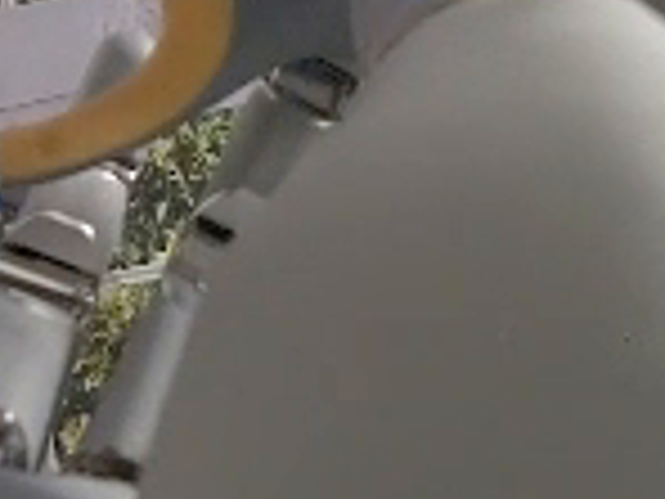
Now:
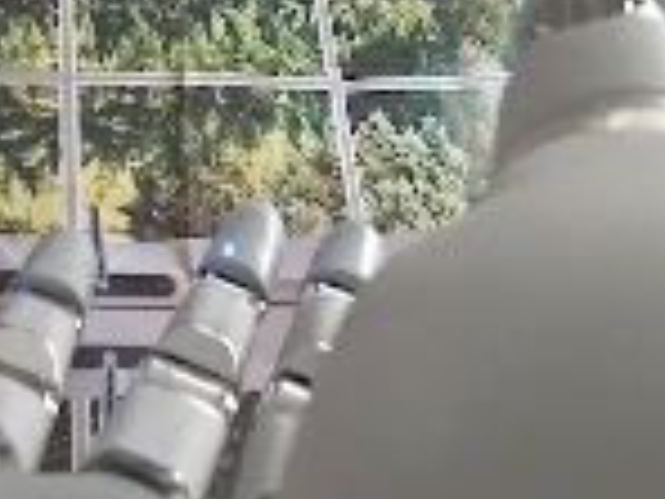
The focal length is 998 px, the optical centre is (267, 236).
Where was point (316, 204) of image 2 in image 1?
hidden
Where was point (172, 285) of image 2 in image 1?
hidden
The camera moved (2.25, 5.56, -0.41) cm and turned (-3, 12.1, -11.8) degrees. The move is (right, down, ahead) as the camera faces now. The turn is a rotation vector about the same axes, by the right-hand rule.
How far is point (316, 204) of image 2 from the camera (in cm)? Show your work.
Match in image 1: hidden, so can't triangulate
Depth by eye ≈ 70.8 cm
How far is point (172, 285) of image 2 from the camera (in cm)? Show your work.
Match in image 1: hidden, so can't triangulate
Depth by eye ≈ 66.3 cm
